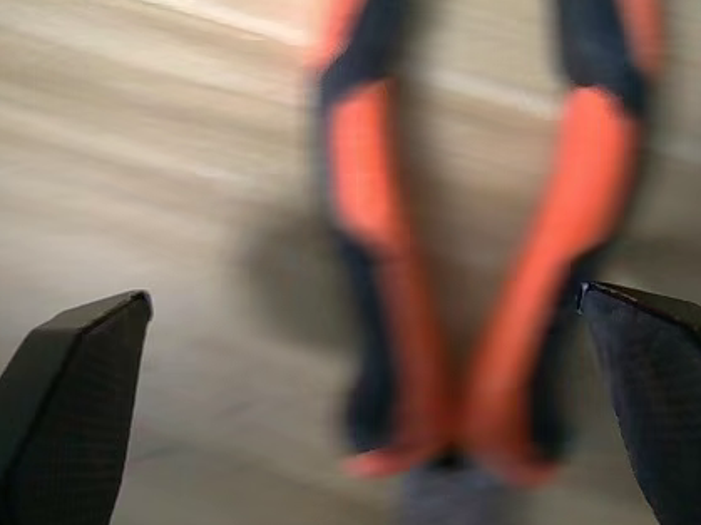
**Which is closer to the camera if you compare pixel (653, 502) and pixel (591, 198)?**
Pixel (653, 502).

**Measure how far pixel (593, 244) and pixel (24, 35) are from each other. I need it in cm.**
11.1 cm.

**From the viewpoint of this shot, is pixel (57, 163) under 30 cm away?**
Yes.

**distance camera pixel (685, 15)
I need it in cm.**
11.9 cm.

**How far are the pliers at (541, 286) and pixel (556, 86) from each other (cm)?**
3.7 cm.

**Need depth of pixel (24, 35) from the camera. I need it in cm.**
12.1 cm.

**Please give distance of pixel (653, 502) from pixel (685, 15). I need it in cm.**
8.3 cm.

